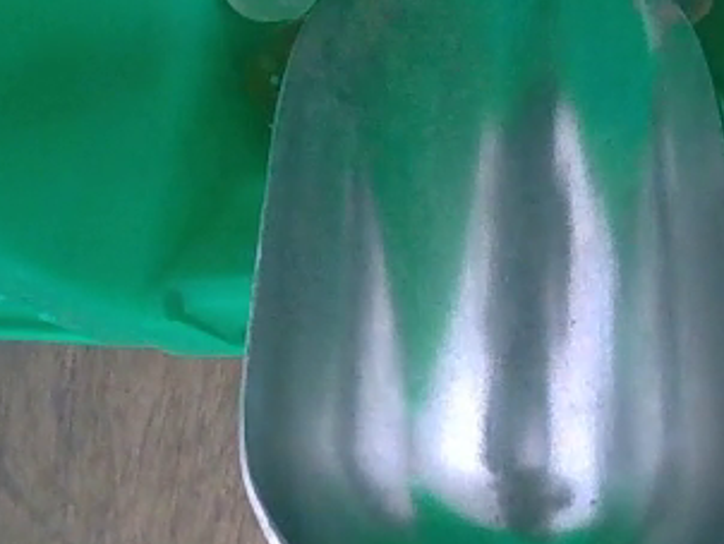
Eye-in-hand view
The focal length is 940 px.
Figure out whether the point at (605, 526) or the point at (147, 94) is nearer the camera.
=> point at (605, 526)
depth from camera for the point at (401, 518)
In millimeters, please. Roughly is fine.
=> 90
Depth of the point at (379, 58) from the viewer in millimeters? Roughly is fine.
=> 117
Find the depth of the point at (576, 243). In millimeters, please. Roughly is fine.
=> 100
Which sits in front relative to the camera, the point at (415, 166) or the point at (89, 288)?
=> point at (415, 166)
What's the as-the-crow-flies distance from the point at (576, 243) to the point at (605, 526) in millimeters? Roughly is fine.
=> 31
